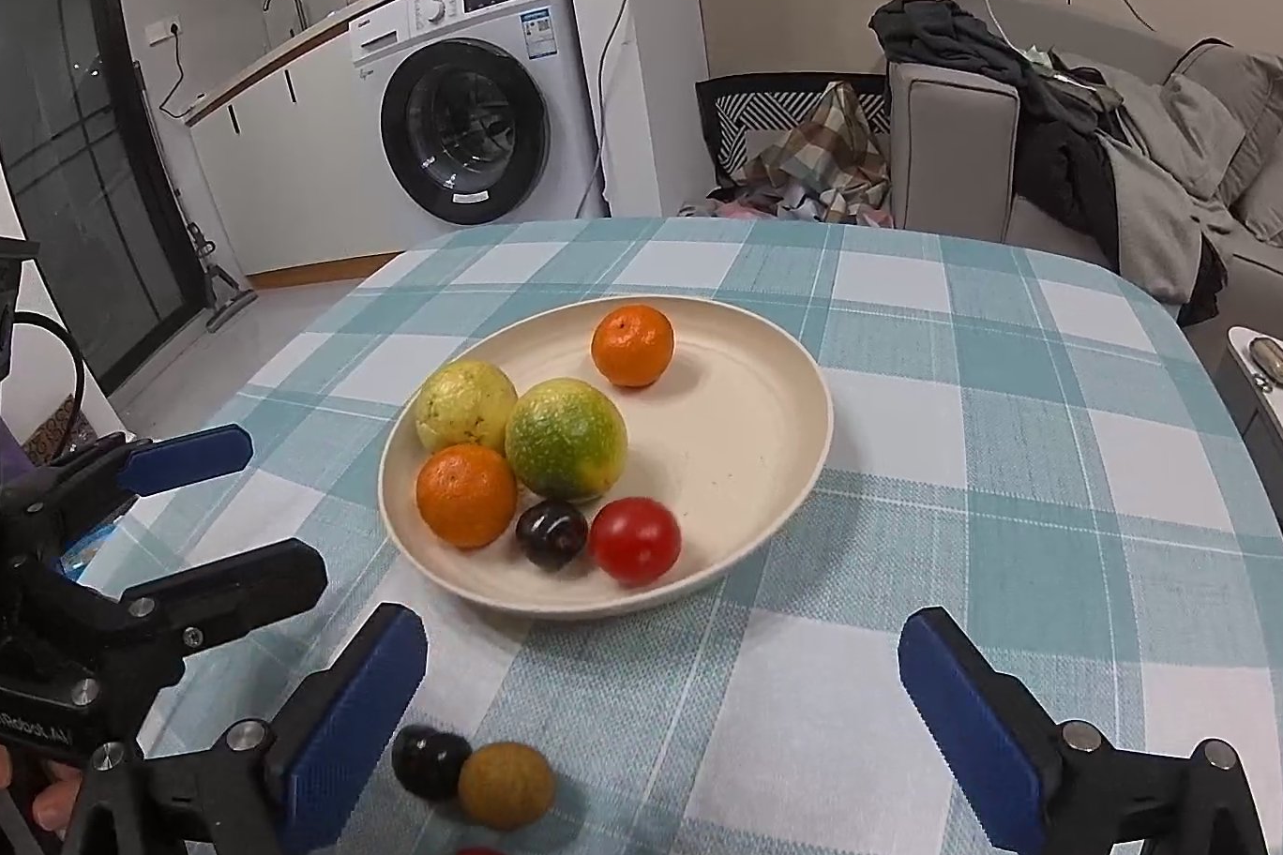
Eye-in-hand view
- estimated width of the red tomato @ (633, 535): 3.0 cm
- closer one (the red tomato @ (633, 535), the washing machine): the red tomato
